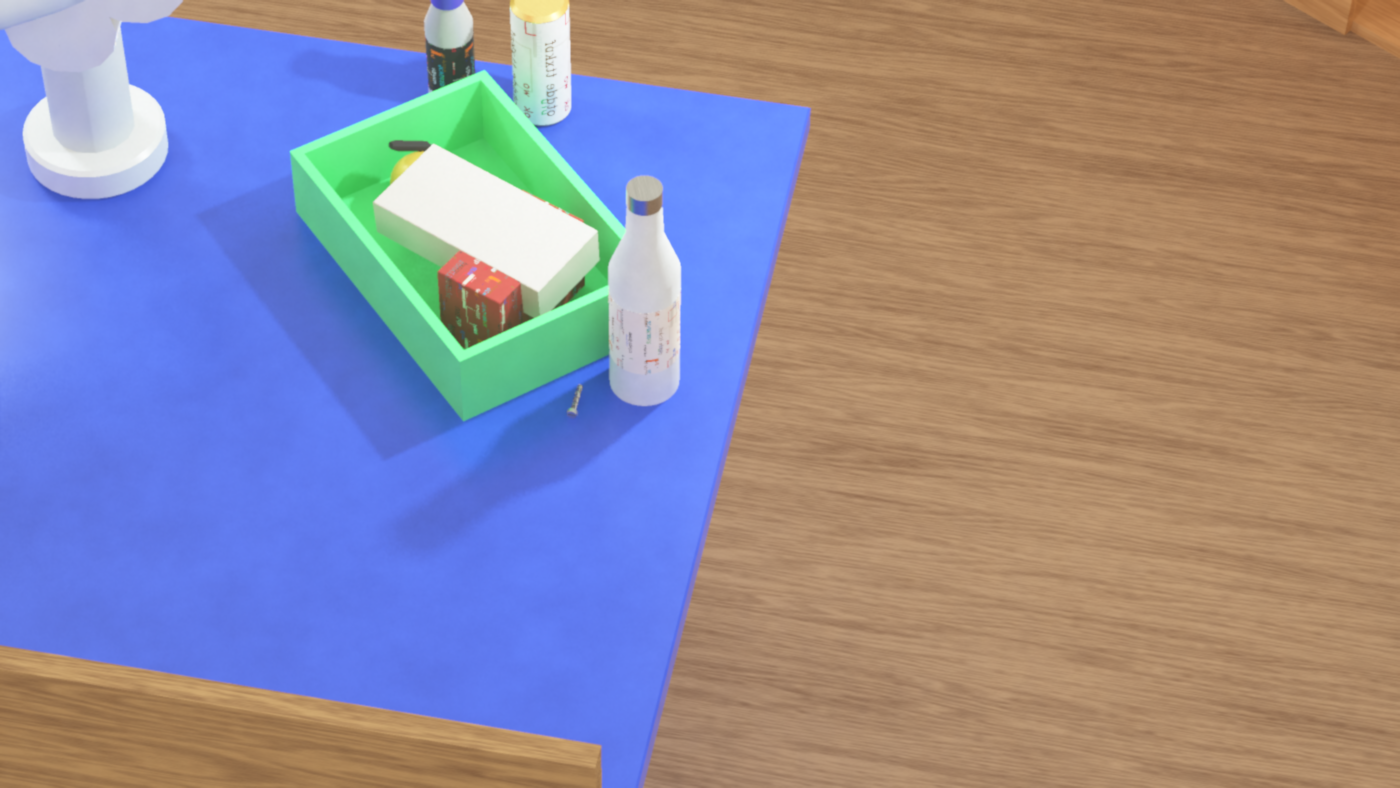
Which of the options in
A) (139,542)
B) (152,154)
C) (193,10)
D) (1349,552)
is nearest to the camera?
(139,542)

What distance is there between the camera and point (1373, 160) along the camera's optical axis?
4038 mm

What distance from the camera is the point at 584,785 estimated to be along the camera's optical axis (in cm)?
228.7

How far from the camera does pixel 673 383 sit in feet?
9.420

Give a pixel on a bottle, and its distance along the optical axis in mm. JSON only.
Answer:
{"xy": [644, 302], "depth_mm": 2777}

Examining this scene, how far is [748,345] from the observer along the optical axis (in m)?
2.922

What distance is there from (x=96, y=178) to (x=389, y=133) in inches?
10.47

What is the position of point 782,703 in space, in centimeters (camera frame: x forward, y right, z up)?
(348.0, 8.6, -32.1)

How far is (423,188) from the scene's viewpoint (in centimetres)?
292.1

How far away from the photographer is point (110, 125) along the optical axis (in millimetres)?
3006

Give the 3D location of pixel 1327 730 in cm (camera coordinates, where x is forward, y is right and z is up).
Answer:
(346.5, 64.9, -34.8)

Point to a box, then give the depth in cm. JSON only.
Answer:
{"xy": [486, 227], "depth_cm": 289.1}

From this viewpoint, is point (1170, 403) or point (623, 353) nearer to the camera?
point (623, 353)

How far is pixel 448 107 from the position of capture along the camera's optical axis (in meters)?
3.035

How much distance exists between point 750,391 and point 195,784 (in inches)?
58.33

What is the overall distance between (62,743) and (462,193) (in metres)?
0.730

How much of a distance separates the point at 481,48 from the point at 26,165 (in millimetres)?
1166

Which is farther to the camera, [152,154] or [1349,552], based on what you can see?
[1349,552]

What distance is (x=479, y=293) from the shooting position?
9.326 feet
